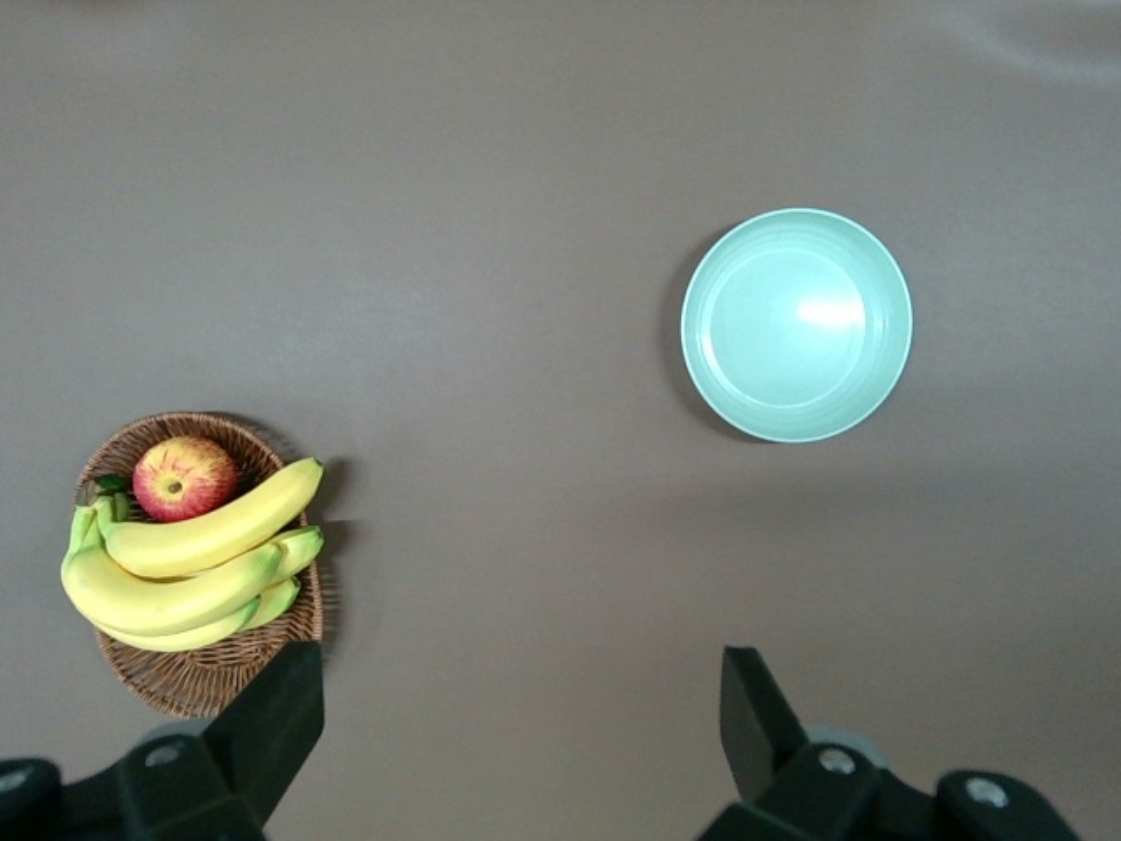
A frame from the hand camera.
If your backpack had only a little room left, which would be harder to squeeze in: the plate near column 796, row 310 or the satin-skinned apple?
the plate
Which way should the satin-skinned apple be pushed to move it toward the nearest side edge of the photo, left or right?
left
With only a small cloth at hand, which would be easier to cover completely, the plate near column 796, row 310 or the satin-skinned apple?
the satin-skinned apple
